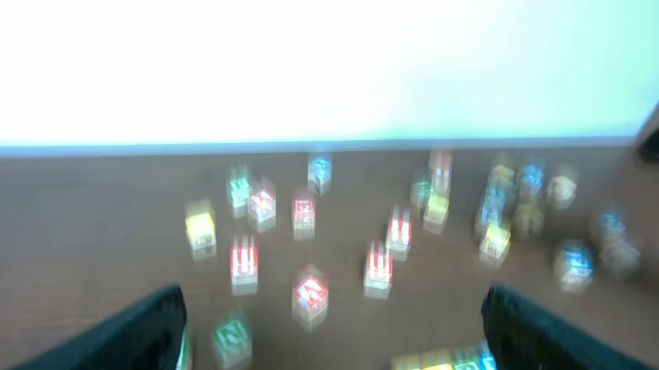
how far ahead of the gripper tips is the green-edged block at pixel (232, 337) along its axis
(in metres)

Roughly 0.149 metres ahead of the tips.

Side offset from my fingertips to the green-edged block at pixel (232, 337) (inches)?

My estimate is 3.7 inches left.

